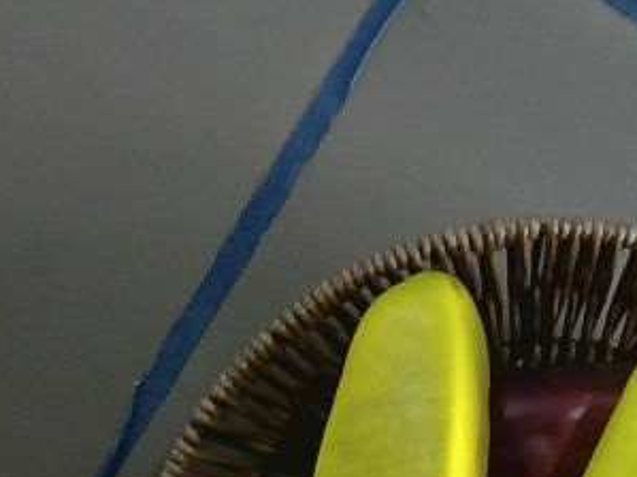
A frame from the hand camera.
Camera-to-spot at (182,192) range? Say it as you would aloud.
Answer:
thirteen inches
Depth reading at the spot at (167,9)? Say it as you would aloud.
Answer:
thirteen inches
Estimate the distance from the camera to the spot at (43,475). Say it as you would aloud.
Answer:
thirteen inches
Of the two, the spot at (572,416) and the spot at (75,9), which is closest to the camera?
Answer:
the spot at (572,416)
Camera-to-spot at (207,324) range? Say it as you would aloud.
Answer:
thirteen inches
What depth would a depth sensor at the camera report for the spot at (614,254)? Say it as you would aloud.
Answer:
eleven inches
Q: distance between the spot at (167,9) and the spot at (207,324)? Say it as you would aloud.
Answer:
four inches
